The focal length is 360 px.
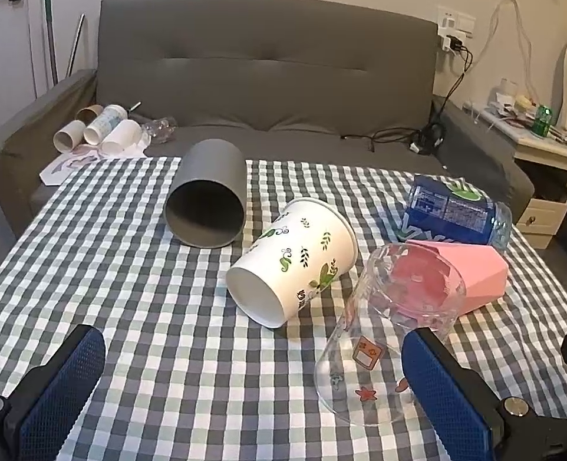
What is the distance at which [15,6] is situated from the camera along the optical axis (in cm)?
91.1

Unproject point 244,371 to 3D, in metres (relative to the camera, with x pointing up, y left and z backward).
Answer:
(-0.092, 0.024, -0.223)

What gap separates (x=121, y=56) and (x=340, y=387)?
1.192m

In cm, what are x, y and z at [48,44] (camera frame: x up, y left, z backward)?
(70.4, 86.6, -101.8)

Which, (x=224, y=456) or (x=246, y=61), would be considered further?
(x=246, y=61)

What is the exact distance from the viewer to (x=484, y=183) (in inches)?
34.71

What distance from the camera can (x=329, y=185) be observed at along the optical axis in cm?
44.2

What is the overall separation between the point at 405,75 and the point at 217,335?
1140 mm

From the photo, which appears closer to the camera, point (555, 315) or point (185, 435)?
point (185, 435)

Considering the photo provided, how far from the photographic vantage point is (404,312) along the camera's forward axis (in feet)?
0.518

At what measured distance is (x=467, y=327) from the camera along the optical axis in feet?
0.895

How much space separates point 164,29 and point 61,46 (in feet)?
1.503

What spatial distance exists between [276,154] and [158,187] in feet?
2.035

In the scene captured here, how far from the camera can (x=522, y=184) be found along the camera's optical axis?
771mm

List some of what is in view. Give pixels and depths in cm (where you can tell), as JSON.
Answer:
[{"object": "smooth grey cylinder", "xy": [207, 200], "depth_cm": 36.5}, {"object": "white paper cup", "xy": [293, 262], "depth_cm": 23.7}, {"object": "clear cup", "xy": [384, 342]}]

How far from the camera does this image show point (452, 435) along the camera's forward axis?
0.241 feet

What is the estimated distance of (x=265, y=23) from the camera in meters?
1.007

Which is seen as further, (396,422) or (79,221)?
(79,221)
